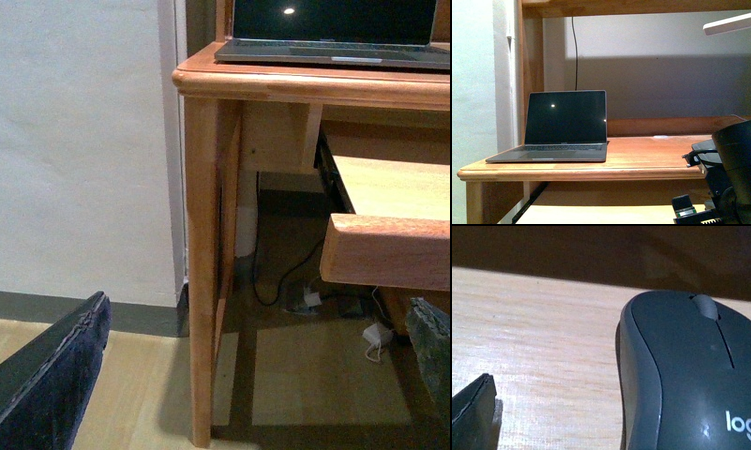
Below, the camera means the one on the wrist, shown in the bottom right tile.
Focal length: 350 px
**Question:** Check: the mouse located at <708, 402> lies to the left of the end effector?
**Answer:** no

